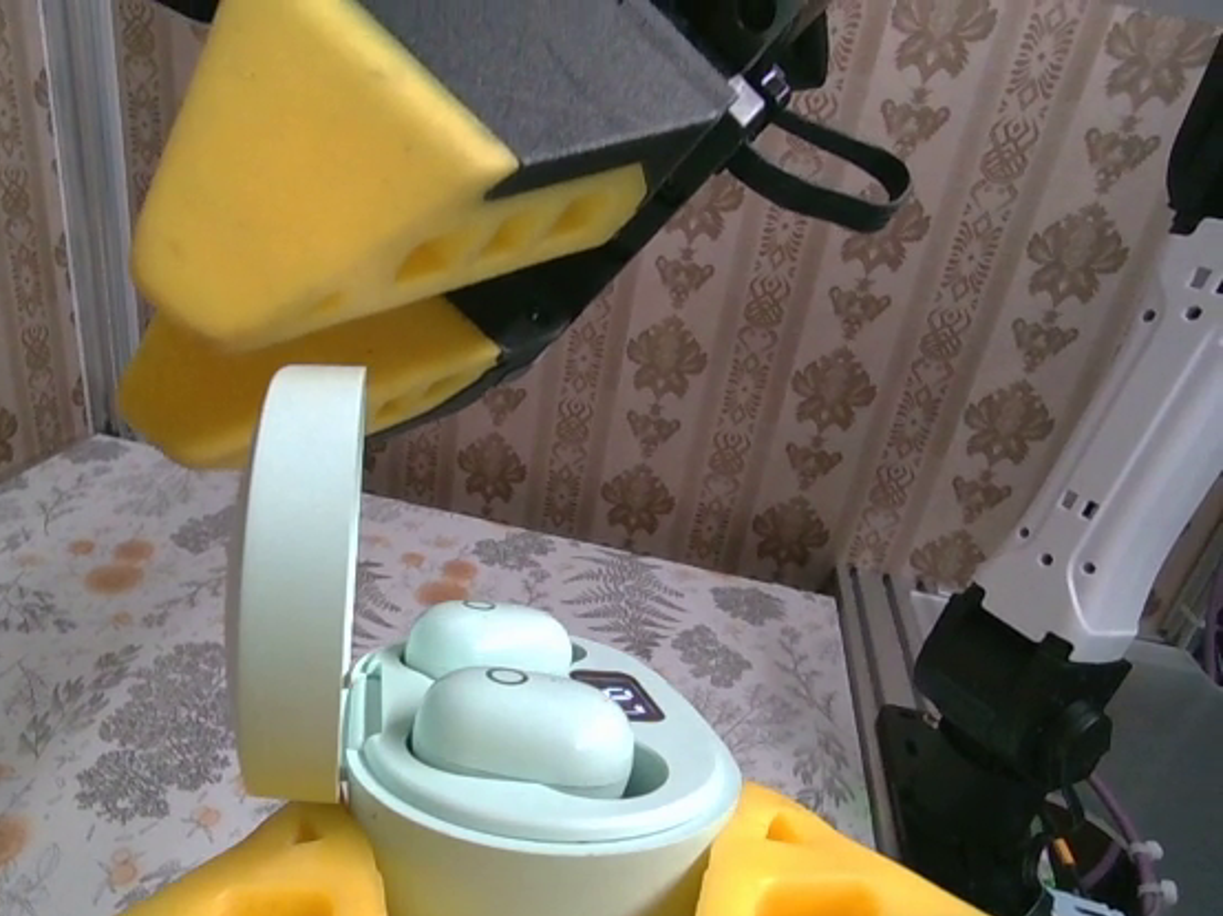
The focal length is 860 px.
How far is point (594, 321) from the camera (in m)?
0.738
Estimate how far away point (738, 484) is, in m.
0.769
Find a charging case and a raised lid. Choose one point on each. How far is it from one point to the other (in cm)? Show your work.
Charging case: pixel (539, 883), depth ≈ 7.0 cm
Raised lid: pixel (296, 586), depth ≈ 6.7 cm
Difference in the image plane ≈ 3.1 cm
Depth difference = 7.0 - 6.7 = 0.3 cm
Distance = √(difference in the image plane² + depth difference²) = √(3.1² + 0.3²) = 3.1 cm
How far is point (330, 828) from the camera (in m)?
0.077
